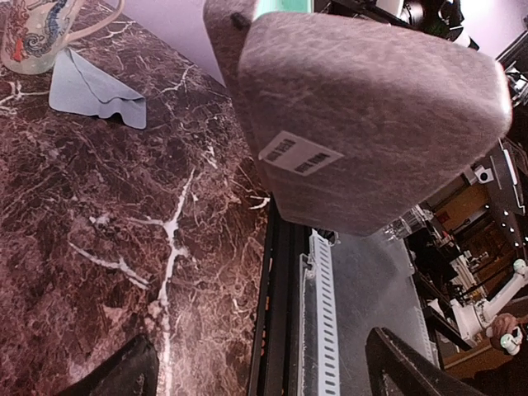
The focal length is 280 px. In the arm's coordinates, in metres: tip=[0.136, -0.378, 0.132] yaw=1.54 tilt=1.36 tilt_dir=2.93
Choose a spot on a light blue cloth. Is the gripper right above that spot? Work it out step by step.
Light blue cloth: at (83, 90)
Spot straight below the gripper: (145, 386)
Offset right in the image ≈ -0.176 m
Offset up in the image ≈ 0.261 m
Image right, in the arm's axes = (cos(yaw), sin(yaw)) = (cos(1.54), sin(1.54)) = (0.031, 1.000)
Image up, in the arm's axes = (-sin(yaw), cos(yaw)) = (-1.000, 0.031)
Move = offset right * image right + offset up * image up = -0.176 * (0.031, 1.000) + 0.261 * (-1.000, 0.031) = (-0.266, -0.168) m
New position = tip + move = (0.136, -0.378) + (-0.266, -0.168) = (-0.130, -0.546) m
Length of the move = sqrt((-0.266)^2 + (-0.168)^2) = 0.315 m
Lined up (within 0.02 m)? 0.315 >= 0.02, so no
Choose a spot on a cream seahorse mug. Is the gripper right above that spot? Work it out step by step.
Cream seahorse mug: at (37, 32)
Spot straight below the gripper: (145, 386)
Offset right in the image ≈ -0.243 m
Offset up in the image ≈ 0.221 m
Image right, in the arm's axes = (cos(yaw), sin(yaw)) = (cos(1.54), sin(1.54)) = (0.031, 1.000)
Image up, in the arm's axes = (-sin(yaw), cos(yaw)) = (-1.000, 0.031)
Move = offset right * image right + offset up * image up = -0.243 * (0.031, 1.000) + 0.221 * (-1.000, 0.031) = (-0.229, -0.236) m
New position = tip + move = (0.136, -0.378) + (-0.229, -0.236) = (-0.093, -0.614) m
Length of the move = sqrt((-0.229)^2 + (-0.236)^2) = 0.329 m
Lined up (within 0.02 m)? 0.329 >= 0.02, so no
